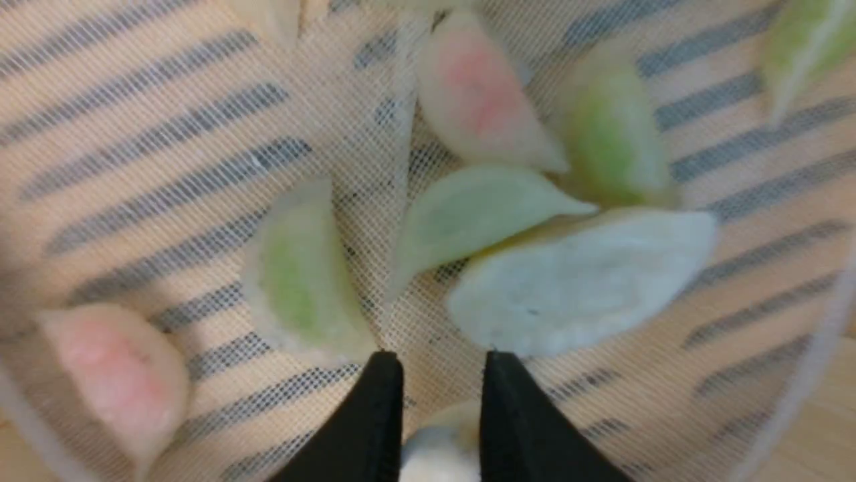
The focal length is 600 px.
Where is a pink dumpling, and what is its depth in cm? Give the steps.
Location: (479, 94)
Edges: (435, 133), (523, 84)
Size in pixels = sqrt((523 - 435)^2 + (133 - 84)^2) = 101 px
Real size: about 2.3 cm
Depth = focal length * real size / size in pixels = 600 * 2.3 / 101 = 13.7 cm
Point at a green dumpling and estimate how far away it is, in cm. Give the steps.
Location: (300, 274)
Edges: (276, 199), (323, 366)
Size in pixels = sqrt((323 - 276)^2 + (366 - 199)^2) = 173 px
Real size: about 4.3 cm
Depth = focal length * real size / size in pixels = 600 * 4.3 / 173 = 14.9 cm
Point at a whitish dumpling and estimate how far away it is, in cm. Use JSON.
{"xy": [582, 280], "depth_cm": 14.3}
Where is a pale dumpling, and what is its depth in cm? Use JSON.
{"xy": [438, 452], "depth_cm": 12.1}
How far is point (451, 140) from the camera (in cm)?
14.2
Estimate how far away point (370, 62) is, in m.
0.141
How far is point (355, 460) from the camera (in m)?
0.078
